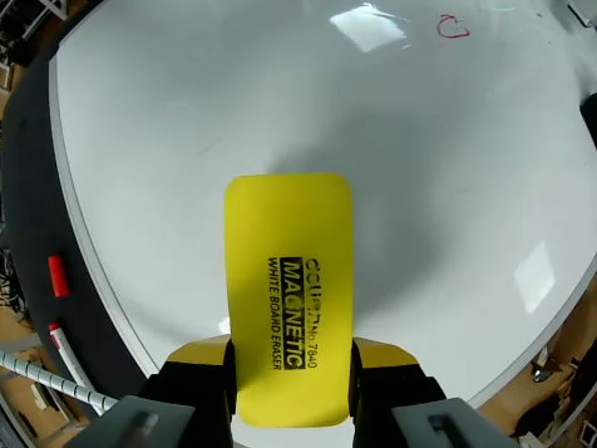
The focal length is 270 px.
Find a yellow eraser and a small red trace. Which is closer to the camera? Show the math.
Yellow eraser: pixel (287, 222), depth ≈ 8.9 cm
Small red trace: pixel (449, 28), depth ≈ 14.5 cm
Comparison: 8.9 < 14.5
Closer to the camera: yellow eraser
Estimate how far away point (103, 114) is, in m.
0.171
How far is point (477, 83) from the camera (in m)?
0.142
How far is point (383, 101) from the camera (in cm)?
14.9
